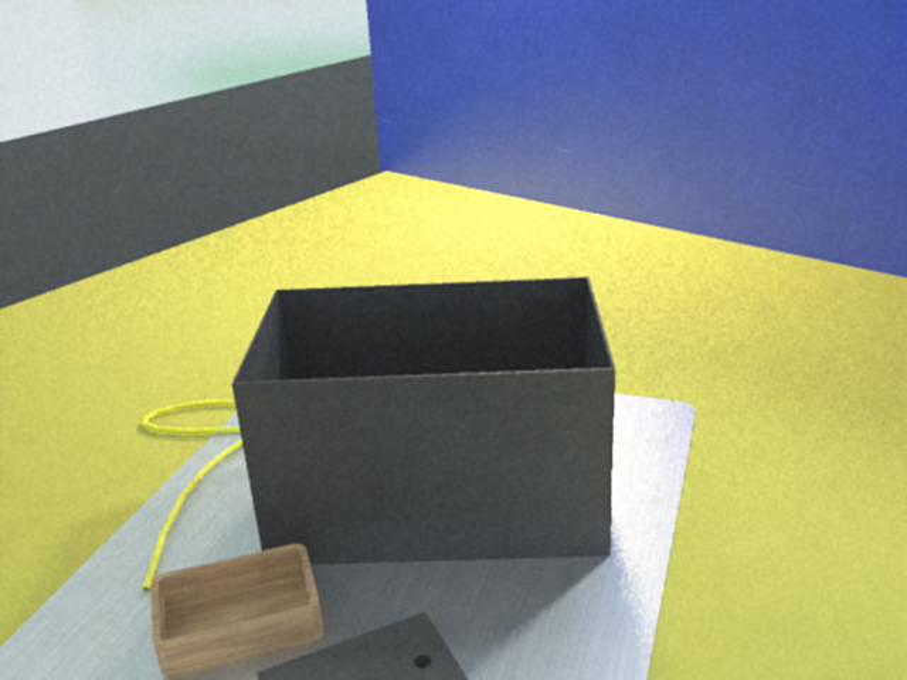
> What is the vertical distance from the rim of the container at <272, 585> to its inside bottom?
0.8 in
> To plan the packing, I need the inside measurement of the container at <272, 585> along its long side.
3.2 in
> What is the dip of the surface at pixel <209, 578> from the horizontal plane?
90°
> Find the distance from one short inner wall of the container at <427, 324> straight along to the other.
8.3 in
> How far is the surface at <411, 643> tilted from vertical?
90°
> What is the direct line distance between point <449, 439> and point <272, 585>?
5.5 in
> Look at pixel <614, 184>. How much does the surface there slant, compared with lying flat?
90°
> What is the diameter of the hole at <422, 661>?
0.4 in
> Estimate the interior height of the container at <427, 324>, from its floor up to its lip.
5.0 in
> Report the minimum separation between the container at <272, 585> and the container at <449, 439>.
0.3 in
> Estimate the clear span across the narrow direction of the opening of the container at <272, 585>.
2.1 in
